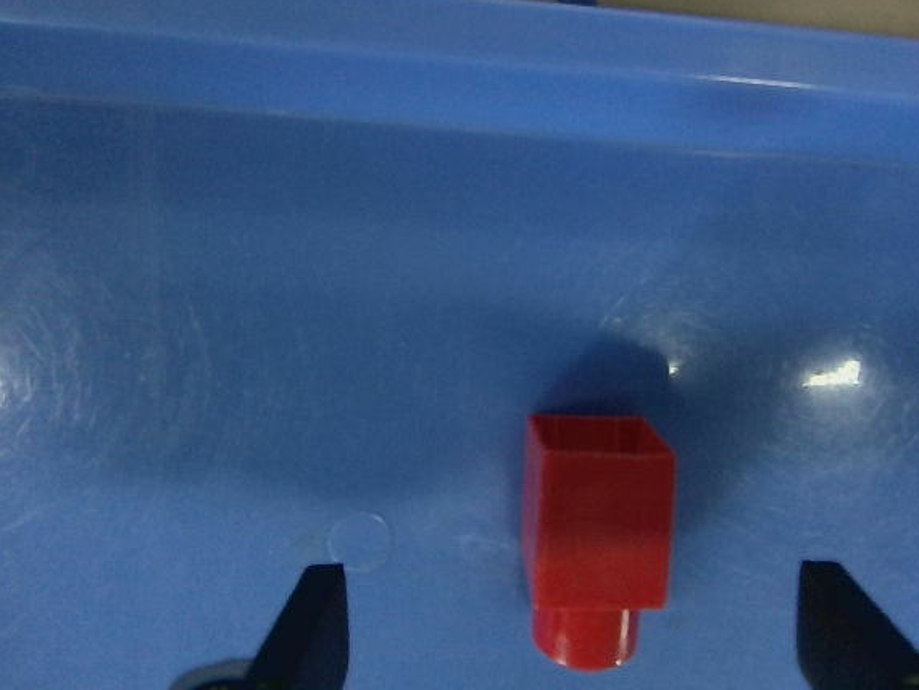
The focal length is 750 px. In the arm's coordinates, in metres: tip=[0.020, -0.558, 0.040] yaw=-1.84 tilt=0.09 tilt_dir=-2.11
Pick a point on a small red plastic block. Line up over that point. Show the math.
Small red plastic block: pixel (598, 536)
Where the gripper would land: (569, 552)
Gap right in the picture ≈ 0.006 m
Gap up in the picture ≈ 0.004 m
Picture right, in the arm's axes = (cos(yaw), sin(yaw)) = (cos(-1.84), sin(-1.84)) = (-0.266, -0.964)
Picture up, in the arm's axes = (-sin(yaw), cos(yaw)) = (0.964, -0.266)
Move = gap right * picture right + gap up * picture up = 0.006 * (-0.266, -0.964) + 0.004 * (0.964, -0.266) = (0.002, -0.007) m
Goal = tip + move = (0.020, -0.558) + (0.002, -0.007) = (0.022, -0.565) m
Length of the move = sqrt(0.002^2 + (-0.007)^2) = 0.007 m
Lined up to begin with (within 0.02 m)? 0.007 < 0.02, so yes
